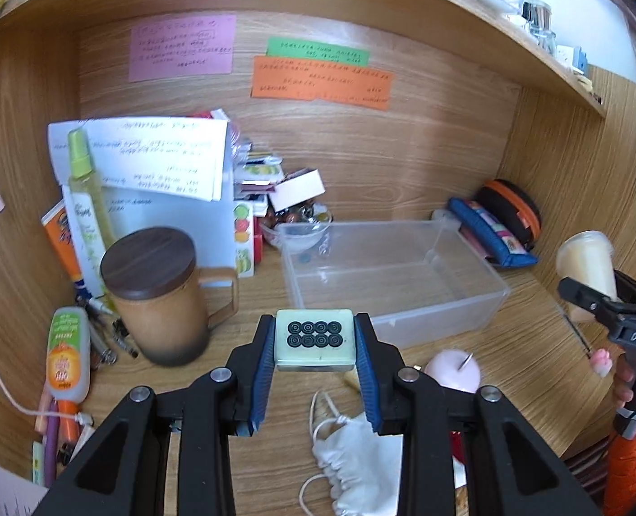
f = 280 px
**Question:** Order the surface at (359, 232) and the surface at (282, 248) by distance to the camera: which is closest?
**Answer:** the surface at (282, 248)

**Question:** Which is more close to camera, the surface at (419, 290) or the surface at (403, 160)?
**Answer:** the surface at (419, 290)

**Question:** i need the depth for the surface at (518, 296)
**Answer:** 0.392 meters

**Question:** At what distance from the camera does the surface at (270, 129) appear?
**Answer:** 0.364 meters

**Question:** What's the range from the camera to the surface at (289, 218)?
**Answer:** 0.366 meters

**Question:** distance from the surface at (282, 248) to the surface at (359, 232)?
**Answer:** 0.118 meters

